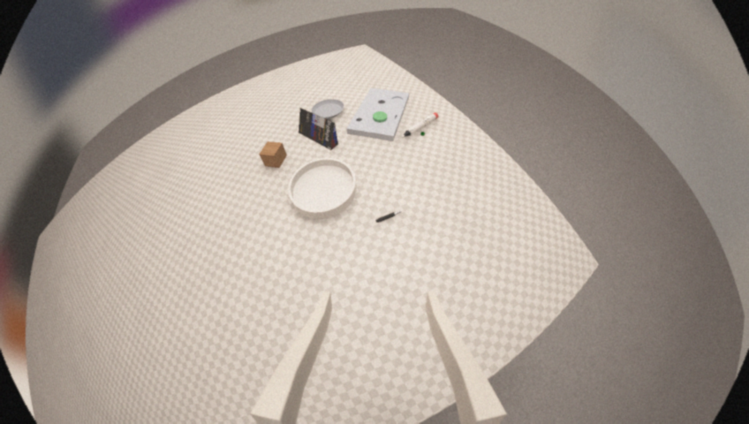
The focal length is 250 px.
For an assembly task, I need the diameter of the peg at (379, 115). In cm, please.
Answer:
3.3
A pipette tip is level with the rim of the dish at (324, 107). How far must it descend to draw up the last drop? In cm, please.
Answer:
1.0
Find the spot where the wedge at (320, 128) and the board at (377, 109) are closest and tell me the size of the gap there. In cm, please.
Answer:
3.6
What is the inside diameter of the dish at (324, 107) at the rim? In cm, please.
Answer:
8.0
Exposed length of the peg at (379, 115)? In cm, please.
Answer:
0.8
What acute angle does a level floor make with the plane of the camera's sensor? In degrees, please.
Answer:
32
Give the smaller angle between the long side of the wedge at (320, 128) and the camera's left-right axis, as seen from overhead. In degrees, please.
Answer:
38
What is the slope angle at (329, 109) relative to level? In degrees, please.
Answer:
0
